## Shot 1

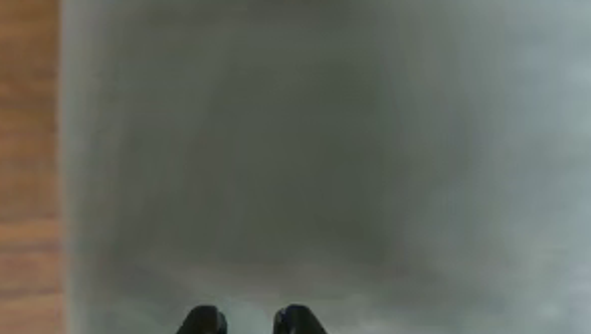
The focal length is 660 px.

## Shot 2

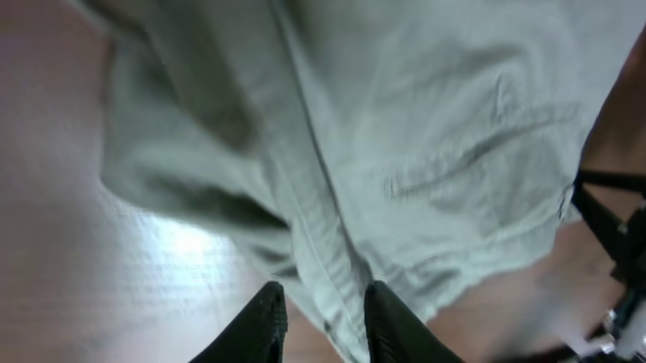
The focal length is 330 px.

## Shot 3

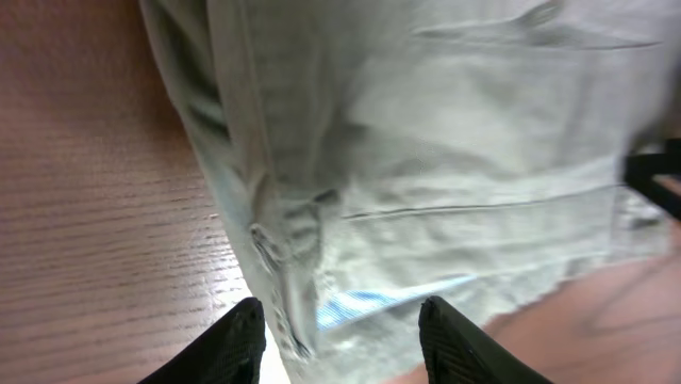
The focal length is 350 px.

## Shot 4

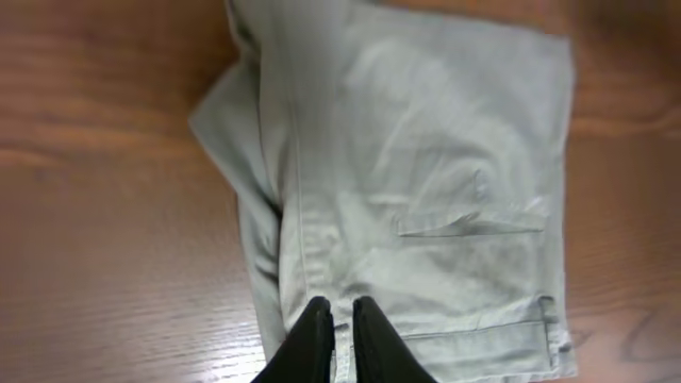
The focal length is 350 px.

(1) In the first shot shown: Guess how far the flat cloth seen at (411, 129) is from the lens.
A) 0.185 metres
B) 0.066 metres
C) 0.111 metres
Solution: A) 0.185 metres
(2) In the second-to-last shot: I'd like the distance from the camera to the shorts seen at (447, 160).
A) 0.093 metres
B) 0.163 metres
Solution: B) 0.163 metres
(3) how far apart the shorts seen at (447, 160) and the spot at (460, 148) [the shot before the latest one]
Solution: 0.009 metres
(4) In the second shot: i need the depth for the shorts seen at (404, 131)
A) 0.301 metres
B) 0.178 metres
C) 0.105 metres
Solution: B) 0.178 metres
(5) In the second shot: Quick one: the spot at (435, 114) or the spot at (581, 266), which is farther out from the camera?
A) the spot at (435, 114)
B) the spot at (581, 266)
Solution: B) the spot at (581, 266)
